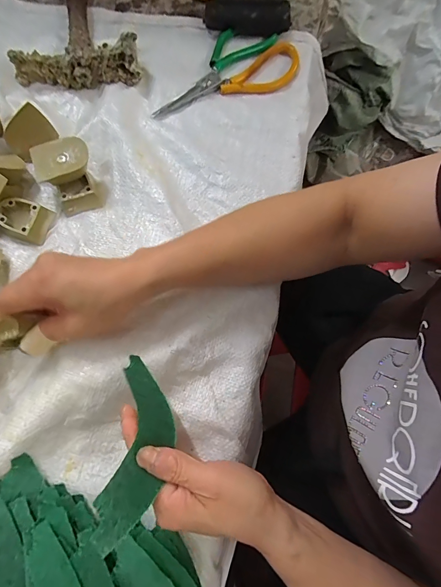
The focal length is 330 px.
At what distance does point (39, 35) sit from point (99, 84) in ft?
0.400

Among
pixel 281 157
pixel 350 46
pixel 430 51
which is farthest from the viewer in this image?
pixel 430 51

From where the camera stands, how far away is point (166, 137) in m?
0.386

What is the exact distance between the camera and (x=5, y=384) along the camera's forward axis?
28.7 centimetres

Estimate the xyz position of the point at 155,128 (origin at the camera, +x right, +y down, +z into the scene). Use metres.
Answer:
(-0.076, -0.192, 0.388)

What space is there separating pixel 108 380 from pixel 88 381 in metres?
0.017

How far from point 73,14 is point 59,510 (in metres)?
0.546

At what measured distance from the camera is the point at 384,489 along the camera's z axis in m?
0.243

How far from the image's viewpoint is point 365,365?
314 millimetres

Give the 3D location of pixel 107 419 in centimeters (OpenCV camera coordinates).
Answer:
(-10.1, 11.2, 28.7)

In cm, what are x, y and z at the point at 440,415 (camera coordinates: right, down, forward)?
(15.0, 8.4, 22.7)

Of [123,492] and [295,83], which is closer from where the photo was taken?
[123,492]

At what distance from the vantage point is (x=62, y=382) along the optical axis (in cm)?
27.2

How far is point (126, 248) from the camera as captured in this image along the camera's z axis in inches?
13.49

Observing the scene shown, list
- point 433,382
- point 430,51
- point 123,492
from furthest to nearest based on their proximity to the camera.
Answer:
point 430,51 > point 433,382 > point 123,492

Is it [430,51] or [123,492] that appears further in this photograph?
[430,51]

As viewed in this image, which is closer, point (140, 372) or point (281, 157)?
point (140, 372)

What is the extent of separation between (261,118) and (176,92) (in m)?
0.109

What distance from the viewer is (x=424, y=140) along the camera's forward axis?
0.958 m

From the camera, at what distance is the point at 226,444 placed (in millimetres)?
293

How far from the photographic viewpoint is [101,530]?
7.16 inches

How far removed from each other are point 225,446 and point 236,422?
0.073 ft

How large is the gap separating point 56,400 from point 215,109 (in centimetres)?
36.4
